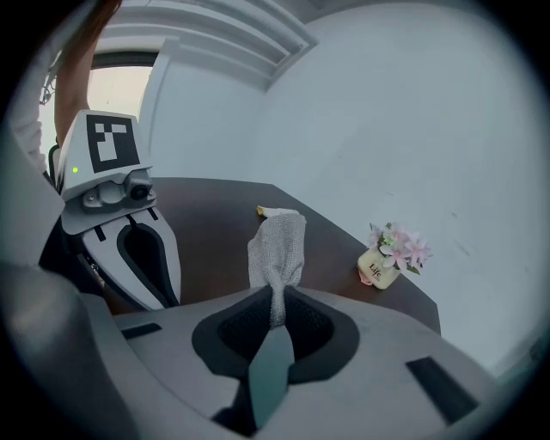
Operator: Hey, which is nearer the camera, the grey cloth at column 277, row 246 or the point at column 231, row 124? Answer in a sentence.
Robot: For the grey cloth at column 277, row 246 versus the point at column 231, row 124, closer to the camera is the grey cloth at column 277, row 246.
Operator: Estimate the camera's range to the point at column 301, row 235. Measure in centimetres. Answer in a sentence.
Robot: The z-distance from the camera to the point at column 301, row 235 is 12.5 cm.
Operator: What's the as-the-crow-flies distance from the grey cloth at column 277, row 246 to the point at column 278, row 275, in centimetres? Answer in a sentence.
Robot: The grey cloth at column 277, row 246 and the point at column 278, row 275 sit about 2.7 cm from each other.
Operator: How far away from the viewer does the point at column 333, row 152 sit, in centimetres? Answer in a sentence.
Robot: In this image, the depth of the point at column 333, row 152 is roughly 64.0 cm.
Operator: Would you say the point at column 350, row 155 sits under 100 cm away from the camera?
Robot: Yes.
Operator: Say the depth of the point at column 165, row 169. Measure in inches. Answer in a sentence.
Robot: The estimated depth of the point at column 165, row 169 from the camera is 23.2 in.
